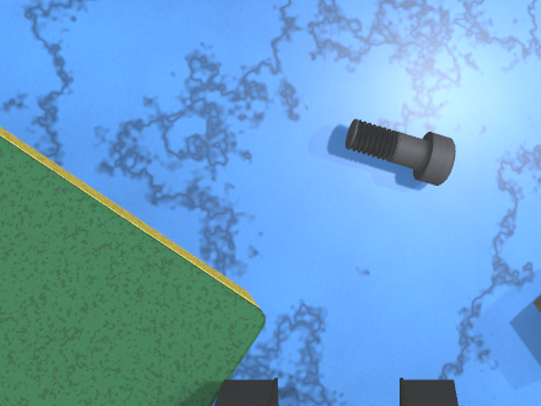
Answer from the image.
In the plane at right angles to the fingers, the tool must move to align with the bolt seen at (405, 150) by 0.02 meters to the right and 0.04 meters up.
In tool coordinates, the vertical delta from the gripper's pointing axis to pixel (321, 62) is 0.07 meters up.
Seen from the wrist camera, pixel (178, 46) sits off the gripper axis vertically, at 0.08 meters up.
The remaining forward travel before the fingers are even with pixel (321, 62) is 0.07 meters.
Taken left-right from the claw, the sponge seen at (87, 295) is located 0.06 meters to the left.
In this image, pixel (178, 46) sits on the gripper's left.
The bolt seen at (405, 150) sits 0.22 meters from the camera.
